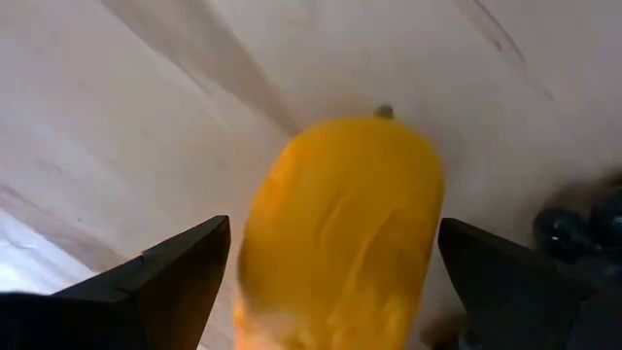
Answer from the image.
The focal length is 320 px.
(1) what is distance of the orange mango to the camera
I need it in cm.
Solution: 8.4 cm
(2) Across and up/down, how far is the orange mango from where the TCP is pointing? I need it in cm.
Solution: Left by 0.3 cm, up by 1.4 cm
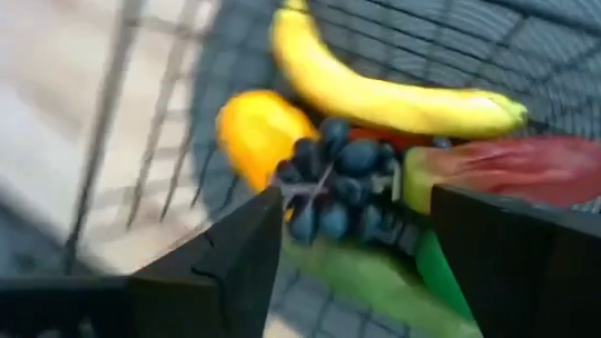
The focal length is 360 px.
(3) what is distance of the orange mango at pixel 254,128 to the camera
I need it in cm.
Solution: 21.5 cm
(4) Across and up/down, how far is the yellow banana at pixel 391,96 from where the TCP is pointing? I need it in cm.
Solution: Right by 2.9 cm, up by 0.3 cm
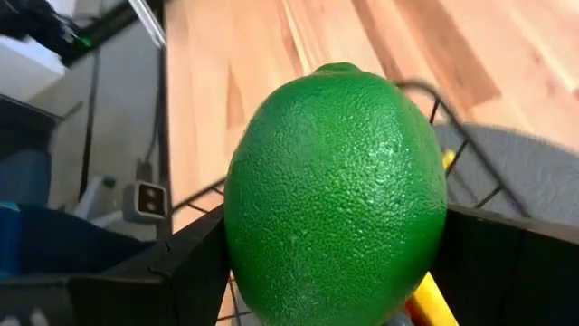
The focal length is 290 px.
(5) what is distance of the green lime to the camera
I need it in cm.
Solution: 7.2 cm
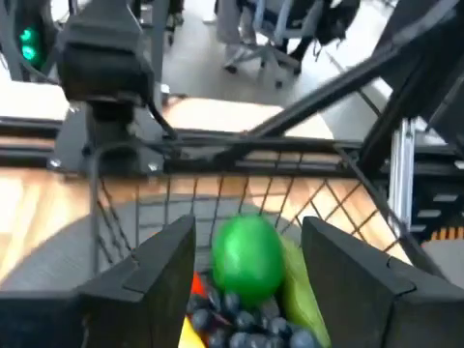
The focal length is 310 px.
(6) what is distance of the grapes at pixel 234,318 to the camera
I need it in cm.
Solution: 24.5 cm
